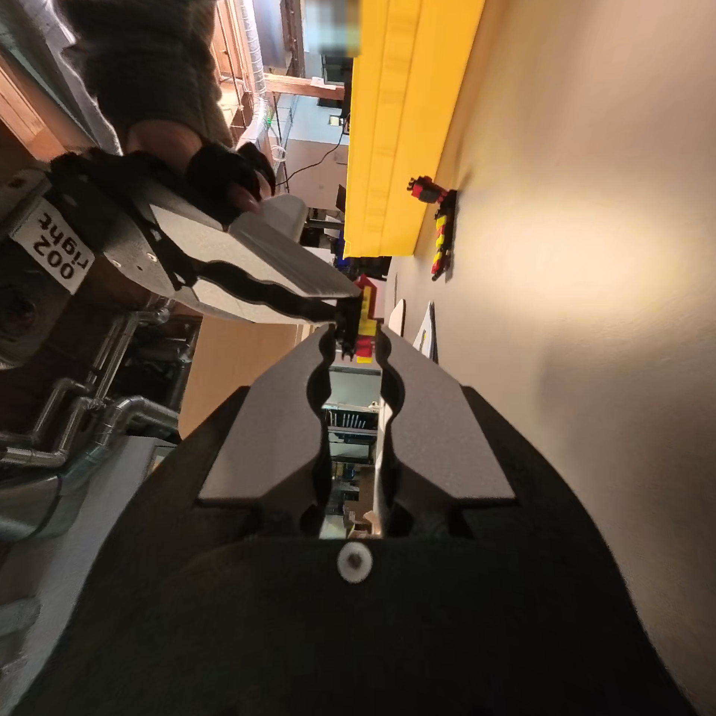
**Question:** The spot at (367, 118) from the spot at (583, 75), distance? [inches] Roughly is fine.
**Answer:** 9 inches

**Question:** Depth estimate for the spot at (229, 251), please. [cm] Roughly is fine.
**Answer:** 14 centimetres

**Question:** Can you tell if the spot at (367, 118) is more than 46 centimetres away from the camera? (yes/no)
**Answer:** No

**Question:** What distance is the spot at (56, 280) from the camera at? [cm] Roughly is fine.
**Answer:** 16 centimetres

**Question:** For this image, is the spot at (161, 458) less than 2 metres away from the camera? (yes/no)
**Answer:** No

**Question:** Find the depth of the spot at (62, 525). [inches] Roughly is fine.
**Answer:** 88 inches

